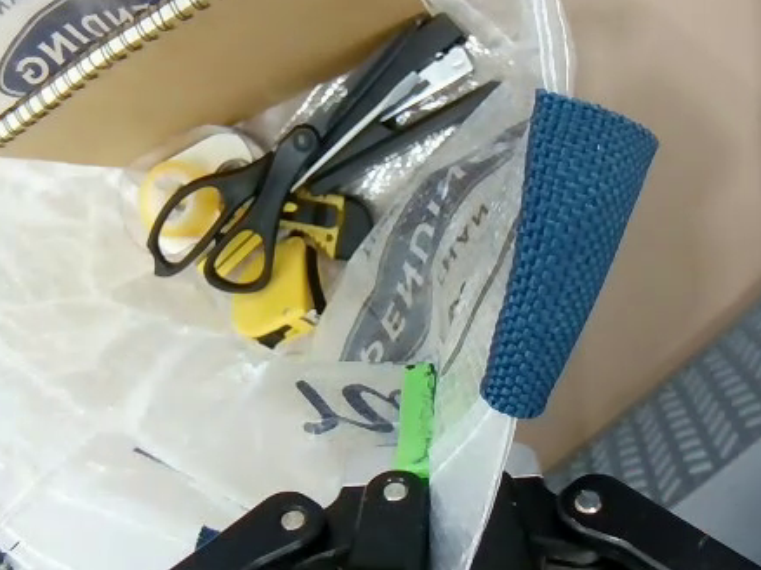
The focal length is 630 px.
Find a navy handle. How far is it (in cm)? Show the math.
Position in the image: (562, 251)
Endpoints: (500, 412), (601, 109)
Span in pixels = sqrt((601 - 500)^2 + (412 - 109)^2) = 319 px
True span: about 5.3 cm
Distance from the camera = focal length * true span / span in pixels = 630 * 5.3 / 319 = 10.5 cm
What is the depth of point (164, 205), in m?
0.33
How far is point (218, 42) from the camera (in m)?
0.25
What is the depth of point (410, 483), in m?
0.10
